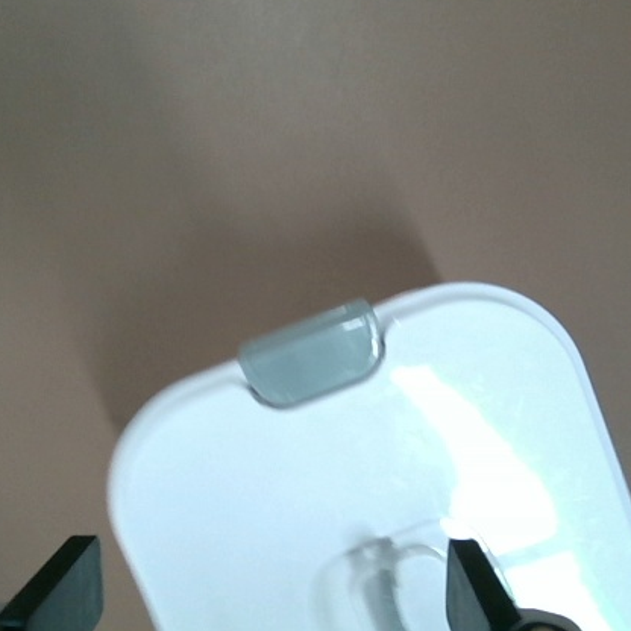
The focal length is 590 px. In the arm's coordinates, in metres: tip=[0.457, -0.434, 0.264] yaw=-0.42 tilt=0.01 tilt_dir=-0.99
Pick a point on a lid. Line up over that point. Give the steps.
Lid: at (295, 486)
Where the gripper would land: (288, 457)
Gap right in the image ≈ 0.003 m
Gap up in the image ≈ -0.015 m
Image right, in the arm's axes = (cos(yaw), sin(yaw)) = (cos(-0.42), sin(-0.42)) = (0.913, -0.408)
Image up, in the arm's axes = (-sin(yaw), cos(yaw)) = (0.408, 0.913)
Move = gap right × image right + gap up × image up = 0.003 × (0.913, -0.408) + (-0.015) × (0.408, 0.913) = (-0.003, -0.015) m
Goal = tip + move = (0.457, -0.434) + (-0.003, -0.015) = (0.454, -0.449) m
Length of the move = √((-0.003)² + (-0.015)²) = 0.015 m
Lined up before moving (within 0.02 m)? 0.015 < 0.02, so yes
